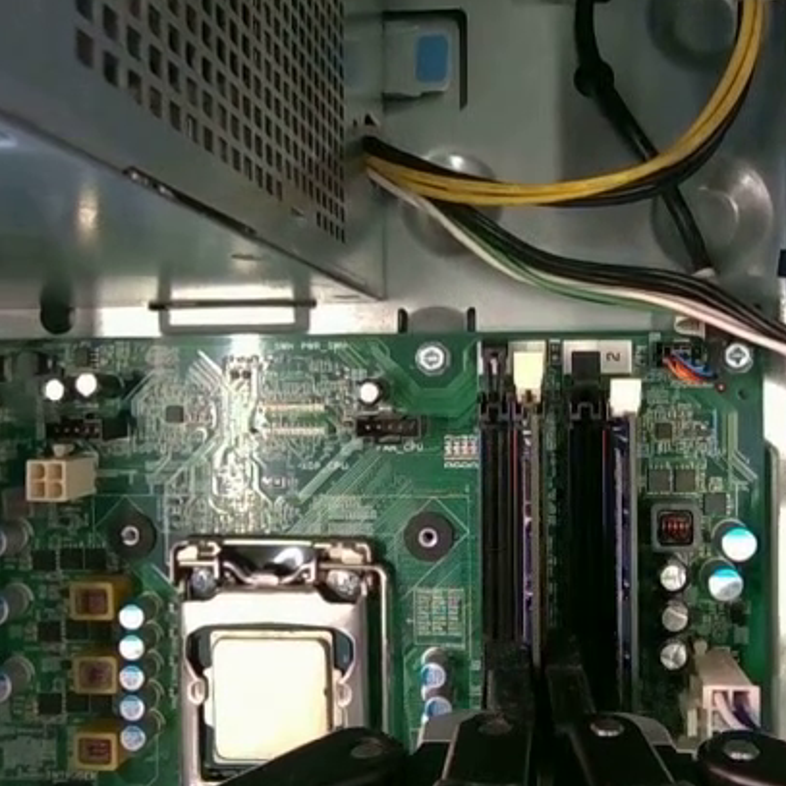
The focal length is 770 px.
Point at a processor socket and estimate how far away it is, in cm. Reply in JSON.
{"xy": [269, 680], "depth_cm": 18.2}
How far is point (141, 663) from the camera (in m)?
0.185
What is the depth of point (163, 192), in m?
0.082
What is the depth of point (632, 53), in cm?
19.3
